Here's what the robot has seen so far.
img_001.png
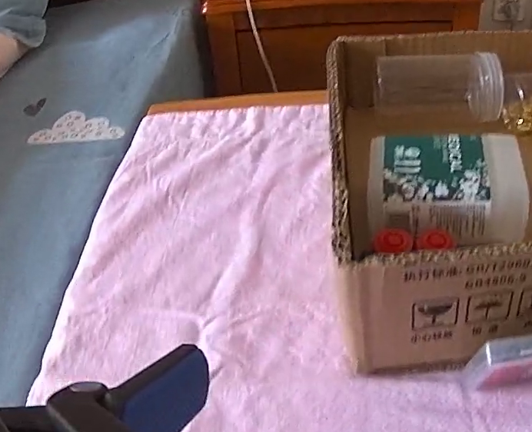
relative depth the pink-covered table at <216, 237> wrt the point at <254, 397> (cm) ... 9.5
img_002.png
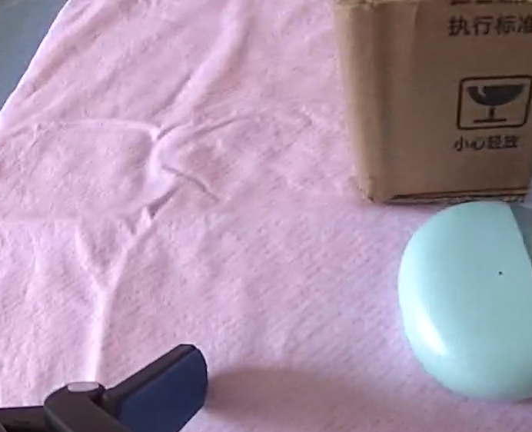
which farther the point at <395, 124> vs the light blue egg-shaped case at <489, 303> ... point at <395, 124>
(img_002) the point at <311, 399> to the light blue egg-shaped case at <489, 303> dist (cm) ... 5.5
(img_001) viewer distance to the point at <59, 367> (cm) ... 29.8
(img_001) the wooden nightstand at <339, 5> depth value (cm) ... 90.2
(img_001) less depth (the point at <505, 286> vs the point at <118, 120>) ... point at <505, 286>
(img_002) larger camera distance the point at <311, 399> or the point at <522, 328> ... point at <311, 399>
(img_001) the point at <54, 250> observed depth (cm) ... 51.2
